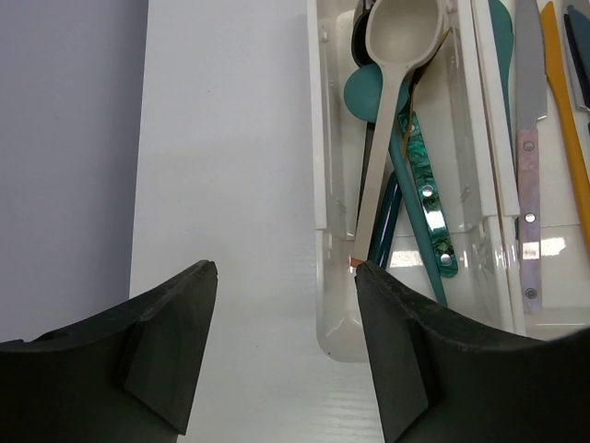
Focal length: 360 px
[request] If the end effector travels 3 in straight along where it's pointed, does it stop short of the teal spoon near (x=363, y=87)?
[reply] yep
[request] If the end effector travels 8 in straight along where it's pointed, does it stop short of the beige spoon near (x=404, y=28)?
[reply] nope
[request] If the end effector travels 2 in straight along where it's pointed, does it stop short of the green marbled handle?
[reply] yep
